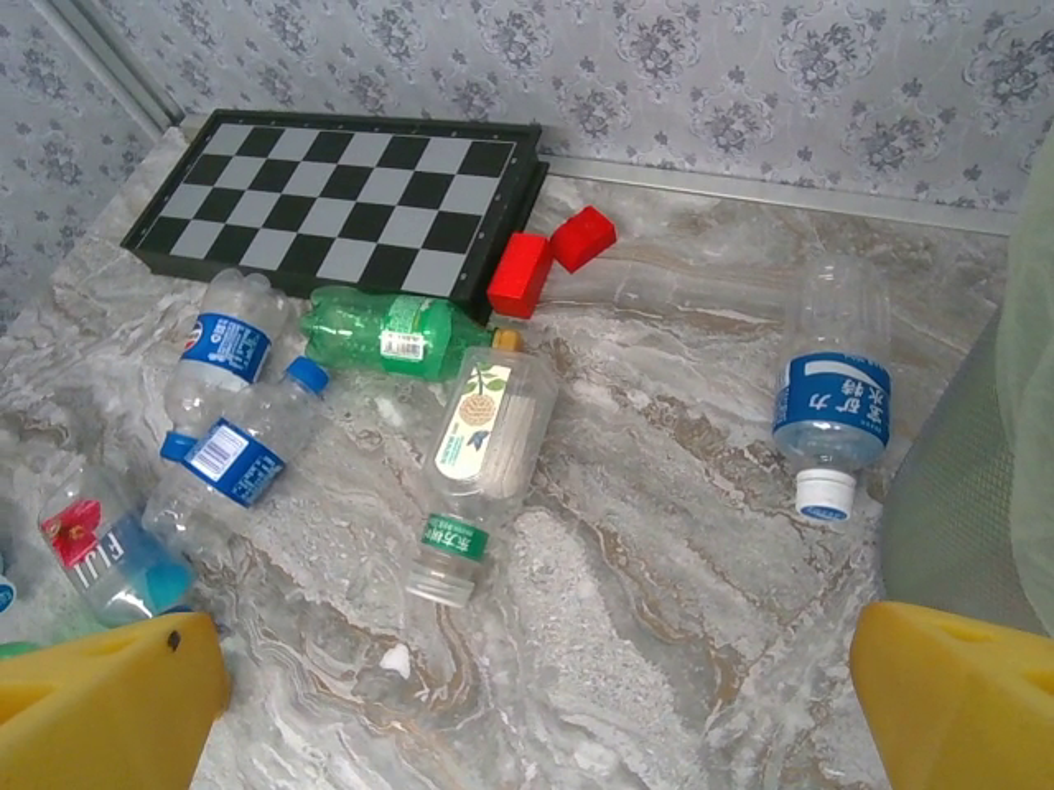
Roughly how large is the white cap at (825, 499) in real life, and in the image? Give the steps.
Actual size ≈ 2.8 cm
Endpoints: (825, 469), (825, 519)
Apparent size = 519 - 469 = 50 px
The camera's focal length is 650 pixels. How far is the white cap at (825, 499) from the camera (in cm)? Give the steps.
Distance = focal length * actual size / apparent size = 650 * 2.8 / 50 = 36.4 cm
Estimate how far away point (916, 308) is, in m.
0.44
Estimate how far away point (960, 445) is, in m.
0.24
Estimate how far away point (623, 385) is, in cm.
46.0
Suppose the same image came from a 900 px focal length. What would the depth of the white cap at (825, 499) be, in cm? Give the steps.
Distance = focal length * actual size / apparent size = 900 * 2.8 / 50 = 50.4 cm
